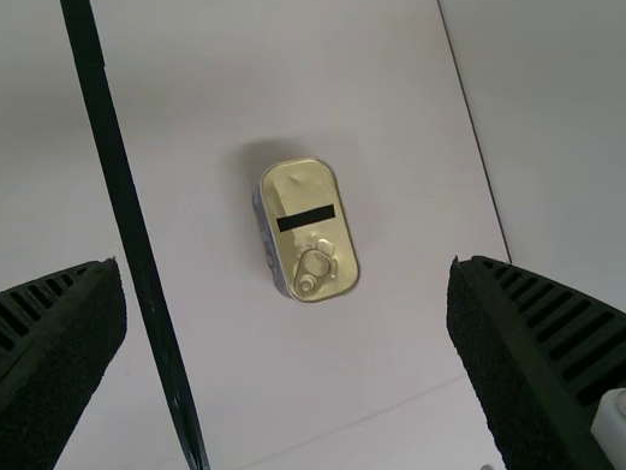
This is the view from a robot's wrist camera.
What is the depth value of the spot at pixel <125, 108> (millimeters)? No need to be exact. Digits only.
348
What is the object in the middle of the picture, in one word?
Tin
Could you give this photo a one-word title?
Centerpiece
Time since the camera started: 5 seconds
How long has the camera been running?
5 seconds
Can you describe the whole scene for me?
A gold-topped rectangular tin with a pull ring and a black strip on its lid sits on a plain white surface. Dark, ridged gripper fingers reach in from the left and right edges. A black strip runs down the left side, and thin seam lines cross the surface on the right and near the bottom.
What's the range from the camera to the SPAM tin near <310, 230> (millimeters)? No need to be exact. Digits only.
333
